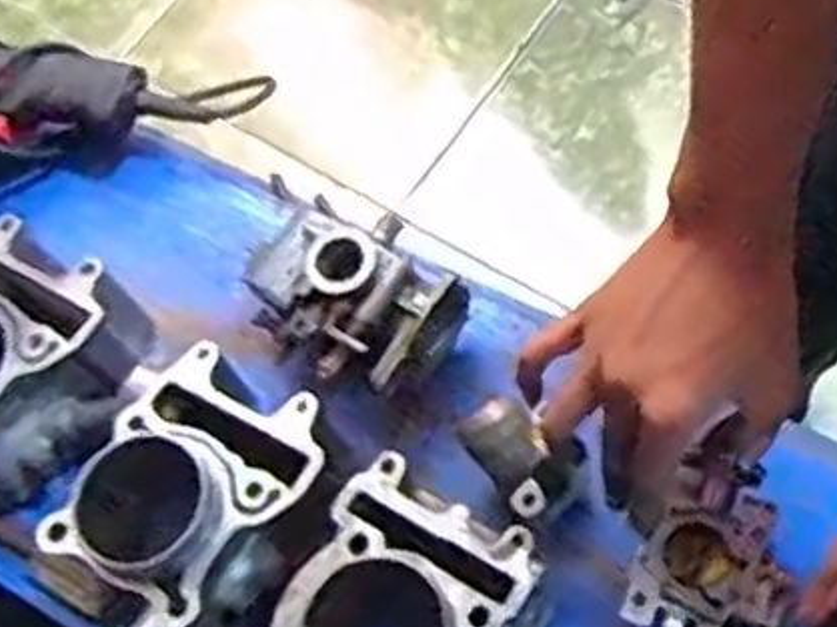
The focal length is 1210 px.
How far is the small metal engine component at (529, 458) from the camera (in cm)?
62.0
